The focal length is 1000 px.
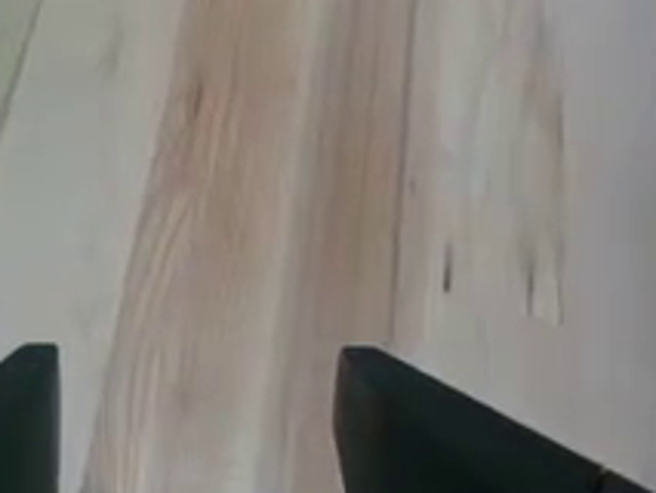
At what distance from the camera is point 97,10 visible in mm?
300

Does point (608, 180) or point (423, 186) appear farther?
point (608, 180)

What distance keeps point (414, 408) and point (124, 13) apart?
0.24 m

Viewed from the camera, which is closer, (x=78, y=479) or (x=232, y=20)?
(x=78, y=479)

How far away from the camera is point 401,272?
11.97 inches

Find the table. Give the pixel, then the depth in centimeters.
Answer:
(500, 115), 34.3 centimeters

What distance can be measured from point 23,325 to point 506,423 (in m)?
0.19

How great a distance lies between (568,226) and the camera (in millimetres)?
334

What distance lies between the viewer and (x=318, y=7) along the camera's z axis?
1.093ft

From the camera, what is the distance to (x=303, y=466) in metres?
0.27

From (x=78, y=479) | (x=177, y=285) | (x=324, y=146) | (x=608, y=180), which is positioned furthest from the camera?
(x=608, y=180)

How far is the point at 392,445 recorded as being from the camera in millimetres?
93

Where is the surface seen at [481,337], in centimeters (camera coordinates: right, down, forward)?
(4.2, 2.6, 30.6)

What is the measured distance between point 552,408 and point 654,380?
0.120 feet

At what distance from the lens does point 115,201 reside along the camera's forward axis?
10.90 inches

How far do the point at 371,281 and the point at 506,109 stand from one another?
0.09 m

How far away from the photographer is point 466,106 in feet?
1.11

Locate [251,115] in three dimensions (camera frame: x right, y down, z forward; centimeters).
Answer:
(-2.4, -4.0, 30.6)
